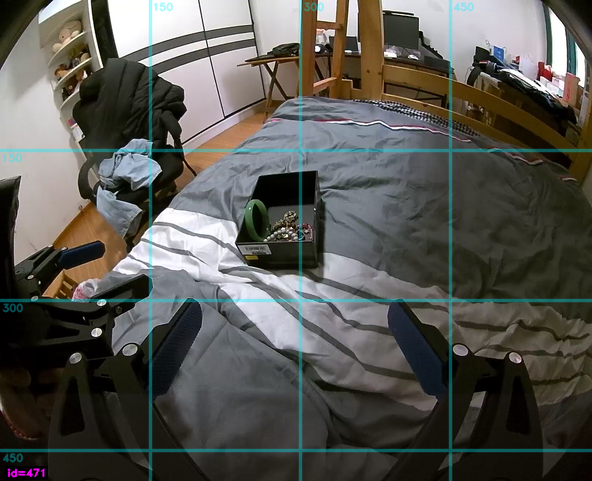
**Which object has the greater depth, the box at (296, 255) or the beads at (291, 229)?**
The beads.

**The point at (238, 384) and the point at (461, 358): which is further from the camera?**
The point at (238, 384).

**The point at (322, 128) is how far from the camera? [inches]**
24 inches.

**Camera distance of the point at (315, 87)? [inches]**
29 inches.

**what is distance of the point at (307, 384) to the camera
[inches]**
9 inches.

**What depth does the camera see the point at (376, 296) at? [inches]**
12 inches.

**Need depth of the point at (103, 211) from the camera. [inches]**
31 inches.

